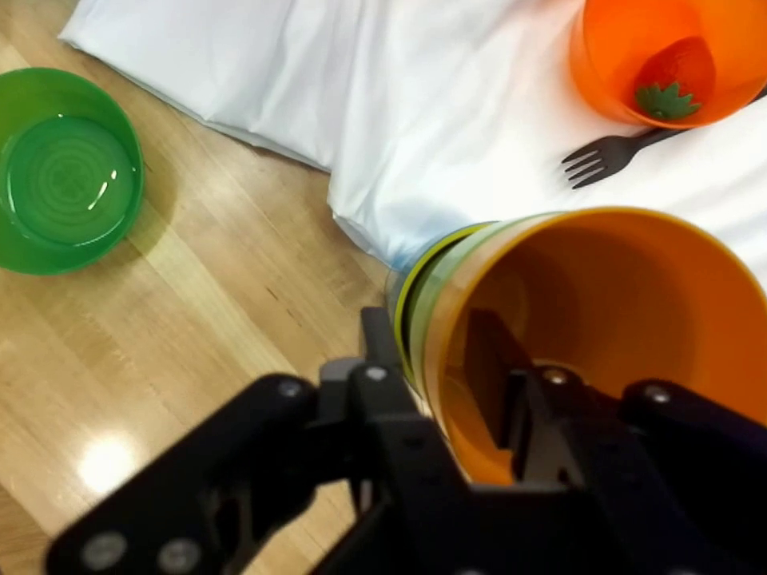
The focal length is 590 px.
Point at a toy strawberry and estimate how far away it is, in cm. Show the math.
Position in the image: (676, 78)
Opposite edges: (660, 51), (691, 112)
Size in pixels = √((691 − 660)² + (112 − 51)²) = 68 px
Physical size ≈ 4.2 cm
Depth = focal length × physical size / size in pixels = 590 × 4.2 / 68 = 36.4 cm
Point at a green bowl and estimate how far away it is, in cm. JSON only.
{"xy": [41, 152], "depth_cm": 38.5}
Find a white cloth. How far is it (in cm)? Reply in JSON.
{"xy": [410, 93], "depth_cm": 38.4}
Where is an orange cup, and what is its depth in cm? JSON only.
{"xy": [626, 29], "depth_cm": 37.5}
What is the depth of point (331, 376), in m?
0.134
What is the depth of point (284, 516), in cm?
11.7
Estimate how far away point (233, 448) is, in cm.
9.9
